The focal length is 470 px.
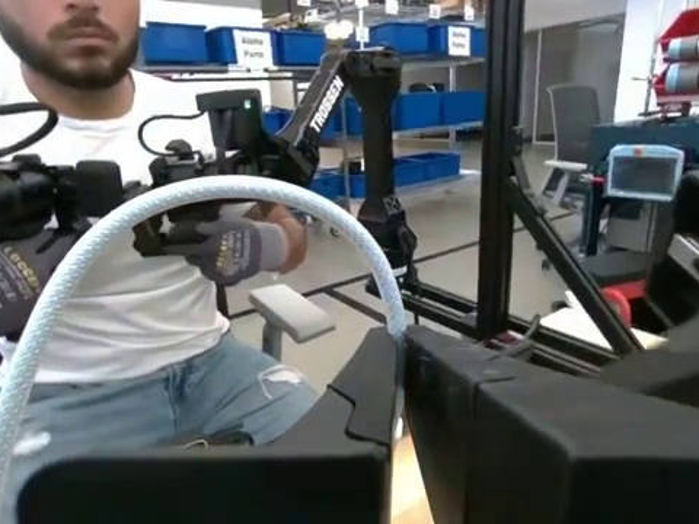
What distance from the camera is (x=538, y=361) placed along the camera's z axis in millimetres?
602

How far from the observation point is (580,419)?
47 mm

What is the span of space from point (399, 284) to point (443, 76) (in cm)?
359.0

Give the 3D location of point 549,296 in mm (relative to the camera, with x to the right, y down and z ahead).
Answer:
(972, 166, 2289)

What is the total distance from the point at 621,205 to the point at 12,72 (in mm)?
2644

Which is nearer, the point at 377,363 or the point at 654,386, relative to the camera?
the point at 377,363

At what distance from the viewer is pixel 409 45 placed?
309.9 centimetres

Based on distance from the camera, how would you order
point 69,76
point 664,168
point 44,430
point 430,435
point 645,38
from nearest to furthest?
point 430,435 → point 69,76 → point 44,430 → point 664,168 → point 645,38

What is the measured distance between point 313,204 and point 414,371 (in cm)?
4.2

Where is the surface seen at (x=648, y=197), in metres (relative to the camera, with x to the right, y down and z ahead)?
(1.429, -0.310, 2.247)

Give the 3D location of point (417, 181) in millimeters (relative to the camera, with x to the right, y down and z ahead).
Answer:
(566, -678, 3963)

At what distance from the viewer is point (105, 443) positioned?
0.707 m

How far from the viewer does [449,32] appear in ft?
10.425

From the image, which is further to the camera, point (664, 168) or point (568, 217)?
point (568, 217)

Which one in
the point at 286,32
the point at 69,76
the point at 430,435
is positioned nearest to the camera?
the point at 430,435

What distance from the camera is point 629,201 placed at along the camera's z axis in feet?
8.009

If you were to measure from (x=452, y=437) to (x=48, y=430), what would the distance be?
2.694ft

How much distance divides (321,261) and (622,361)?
3405 millimetres

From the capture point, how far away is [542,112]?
418.0 cm

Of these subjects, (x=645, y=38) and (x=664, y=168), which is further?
(x=645, y=38)

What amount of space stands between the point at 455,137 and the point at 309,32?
1910mm

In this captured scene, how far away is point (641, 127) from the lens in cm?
227.0

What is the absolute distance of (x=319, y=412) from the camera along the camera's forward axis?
63 millimetres
